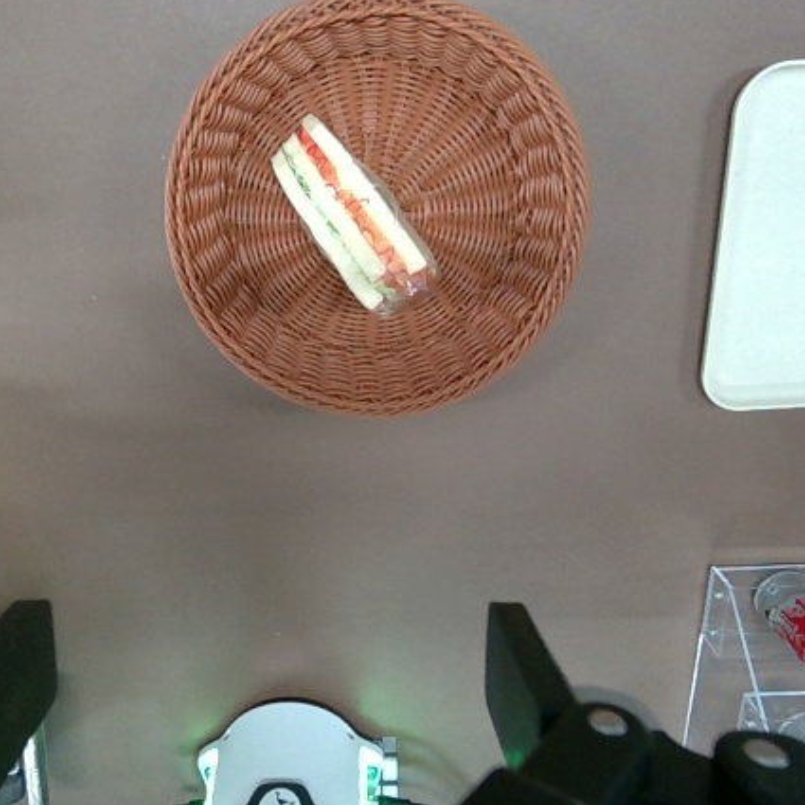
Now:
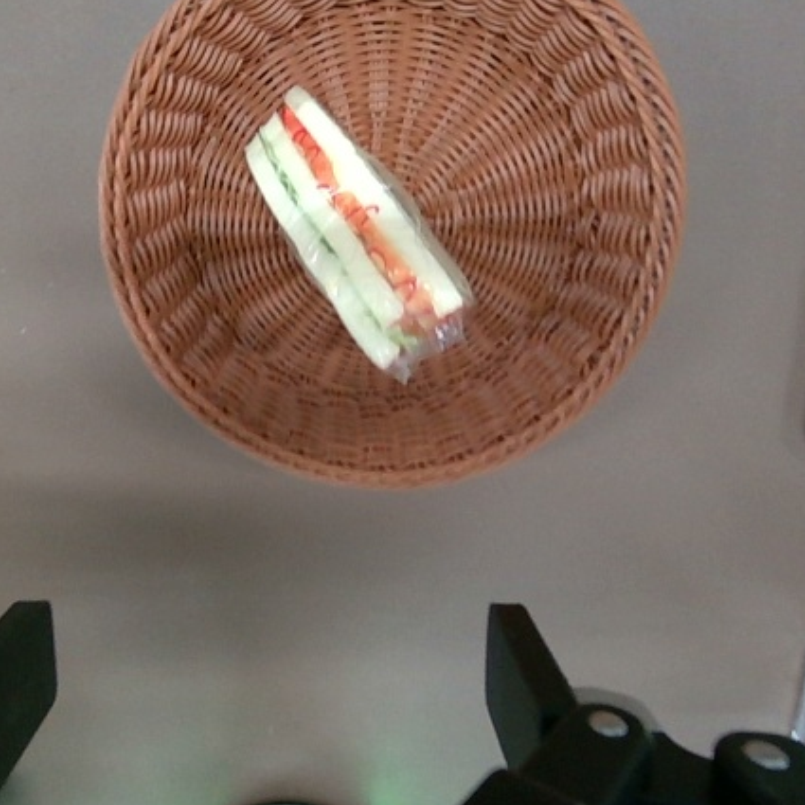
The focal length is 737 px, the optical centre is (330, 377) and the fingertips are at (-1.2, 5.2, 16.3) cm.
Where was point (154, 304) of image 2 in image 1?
[201, 272]
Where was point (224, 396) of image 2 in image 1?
[251, 344]
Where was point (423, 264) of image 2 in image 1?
[399, 238]
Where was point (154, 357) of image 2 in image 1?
[201, 312]
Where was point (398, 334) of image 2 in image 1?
[381, 286]
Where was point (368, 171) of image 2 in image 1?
[361, 174]
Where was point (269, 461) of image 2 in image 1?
[285, 394]
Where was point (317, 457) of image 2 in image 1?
[321, 391]
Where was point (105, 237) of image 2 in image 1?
[168, 221]
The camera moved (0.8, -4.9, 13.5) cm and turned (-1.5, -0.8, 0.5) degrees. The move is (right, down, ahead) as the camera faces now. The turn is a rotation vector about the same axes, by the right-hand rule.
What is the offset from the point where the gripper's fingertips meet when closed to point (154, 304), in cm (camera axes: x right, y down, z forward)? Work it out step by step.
Same point in image 1: (201, 272)
Lens distortion: small
Without the rotation = (201, 272) rotated by (1.5, 0.8, -0.5) degrees = (210, 254)
Shift in x = 210 − 154 = 56 px
Pixels from centre = 210 − 330 = -120 px
Depth = (focal length × move right − pixels from centre × move ahead) / shift = (737 × 0.8 − (-120) × 13.5) / 56 = (589.6 − (-1620)) / 56 = 2209.6 / 56 = 39.5 cm
Right of the camera = (x − centre x) × depth / focal length = (154 − 330) × 39.5 / 737 = -9.4 cm
Down from the camera = (y − centre y) × depth / focal length = (304 − 377) × 39.5 / 737 = -3.9 cm
From the fingertips = (right, down, depth) − fingertips = (-9.4, -3.9, 39.5) − (-1.2, 5.2, 16.3) = (-8.2, -9.1, 23.2) cm
Would the fingertips close on that exact spot? no
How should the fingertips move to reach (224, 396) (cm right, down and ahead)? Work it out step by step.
Same point in image 1: (251, 344)
Lens distortion: small
Without the rotation = (251, 344) rotated by (1.5, 0.8, -0.5) degrees = (261, 325)
Shift in y = 325 − 396 = -71 px
Pixels from centre = 325 − 377 = -52 px
Depth = (focal length × move down − pixels from centre × move ahead) / shift = (737 × (-4.9) − (-52) × 13.5) / (-71) = (-3611.3 − (-702)) / (-71) = -2909.3 / (-71) = 41.0 cm
Right of the camera = (x − centre x) × depth / focal length = (224 − 330) × 41.0 / 737 = -5.9 cm
Down from the camera = (y − centre y) × depth / focal length = (396 − 377) × 41.0 / 737 = 1.1 cm
From the fingertips = (right, down, depth) − fingertips = (-5.9, 1.1, 41.0) − (-1.2, 5.2, 16.3) = (-4.7, -4.1, 24.7) cm
Would the fingertips close on that exact spot? no
